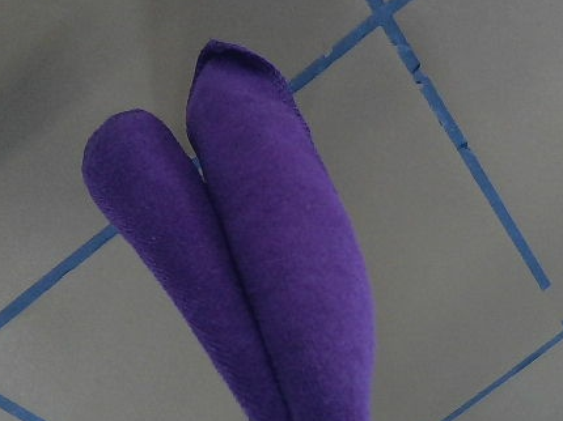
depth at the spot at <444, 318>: 561 millimetres
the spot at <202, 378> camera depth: 518 millimetres
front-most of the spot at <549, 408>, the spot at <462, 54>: the spot at <462, 54>
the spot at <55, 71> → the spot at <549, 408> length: 608 millimetres
